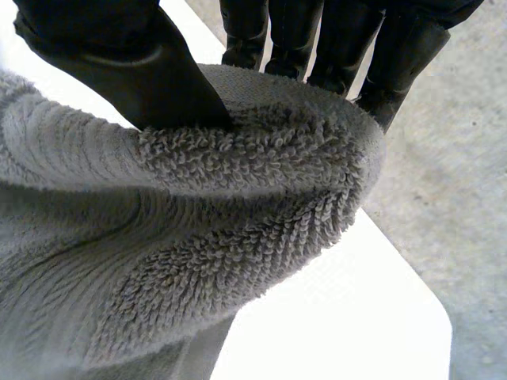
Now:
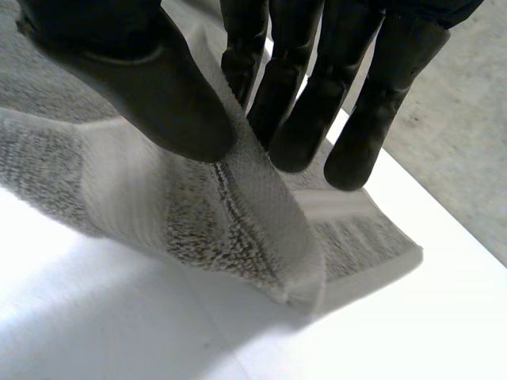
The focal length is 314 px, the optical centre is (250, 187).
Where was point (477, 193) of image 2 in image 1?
[384, 197]
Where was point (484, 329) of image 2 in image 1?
[354, 310]
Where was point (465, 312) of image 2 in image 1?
[343, 299]
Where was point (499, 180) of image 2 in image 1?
[400, 188]
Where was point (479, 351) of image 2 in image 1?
[342, 326]
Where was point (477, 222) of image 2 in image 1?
[383, 220]
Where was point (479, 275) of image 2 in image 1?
[371, 265]
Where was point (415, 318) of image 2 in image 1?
[295, 309]
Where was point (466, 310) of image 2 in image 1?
[344, 297]
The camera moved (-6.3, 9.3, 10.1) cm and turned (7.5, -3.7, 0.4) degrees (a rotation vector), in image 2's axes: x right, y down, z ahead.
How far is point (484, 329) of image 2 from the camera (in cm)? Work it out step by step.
In image 1: (354, 310)
Lens distortion: small
Without the rotation = (354, 310) rotated by (-7.5, 3.7, -0.4) degrees = (386, 363)
Disparity in x = 386 - 484 = -98 px
Pixels from centre = 386 - 250 = 136 px
Depth = (focal length * move right - pixels from centre * move ahead) / disparity = (314 * (-6.3) - 136 * 10.1) / (-98) = (-1978.2 - 1373.6) / (-98) = -3351.8 / (-98) = 34.2 cm
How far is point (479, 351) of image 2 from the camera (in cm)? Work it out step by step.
In image 1: (342, 326)
Lens distortion: small
Without the rotation = (342, 326) rotated by (-7.5, 3.7, -0.4) degrees = (373, 382)
Disparity in x = 373 - 479 = -106 px
Pixels from centre = 373 - 250 = 123 px
Depth = (focal length * move right - pixels from centre * move ahead) / disparity = (314 * (-6.3) - 123 * 10.1) / (-106) = (-1978.2 - 1242.3) / (-106) = -3220.5 / (-106) = 30.4 cm
